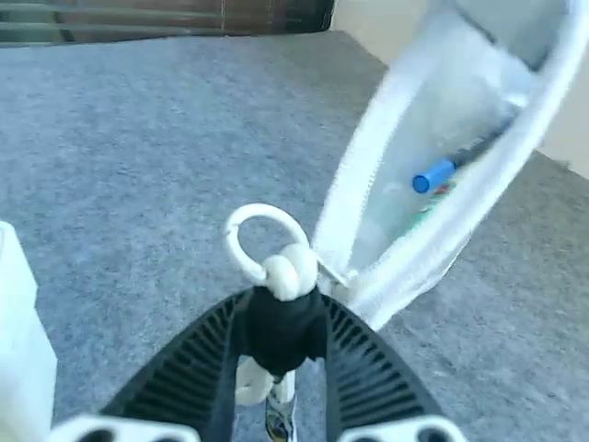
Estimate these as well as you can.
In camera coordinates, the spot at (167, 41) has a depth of 58.5cm.
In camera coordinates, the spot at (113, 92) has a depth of 44.7cm.
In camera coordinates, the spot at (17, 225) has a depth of 28.1cm.
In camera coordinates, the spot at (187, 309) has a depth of 24.7cm.
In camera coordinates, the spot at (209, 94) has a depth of 47.4cm.
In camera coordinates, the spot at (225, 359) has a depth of 9.5cm.
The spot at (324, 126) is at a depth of 45.3cm.
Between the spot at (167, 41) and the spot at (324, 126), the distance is 29.2cm.
